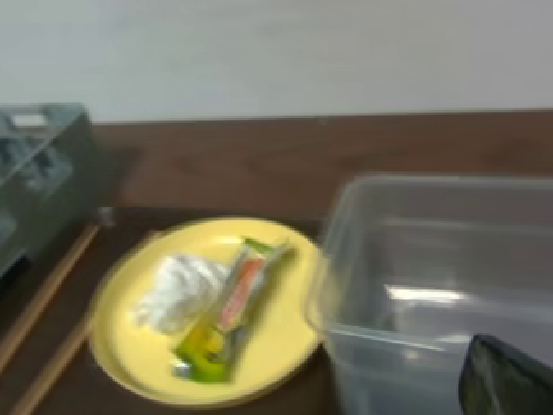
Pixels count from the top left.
Q: Which one is closer up, the spot at [30, 259] or the spot at [350, 276]? Format: JSON
A: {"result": "spot at [350, 276]"}
Q: Which one is closer up, the spot at [501, 276] or the spot at [265, 223]? Format: JSON
A: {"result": "spot at [501, 276]"}
Q: Which one is closer up, the spot at [481, 292] or the spot at [237, 92]? Format: JSON
A: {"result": "spot at [481, 292]"}
Q: Between the spot at [30, 259] and the spot at [350, 276], what's the distance, in mm? Format: JSON
A: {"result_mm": 312}
Q: Quick one: depth of the spot at [353, 122], in mm? Format: JSON
A: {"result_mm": 624}
Q: Between the spot at [237, 92] and the spot at [501, 276], how far is it, in mm? Format: JSON
A: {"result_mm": 402}
Q: Give an estimate of the distance between the spot at [481, 292] and the spot at [265, 223]. Give it in mm. Format: JSON
A: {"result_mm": 173}
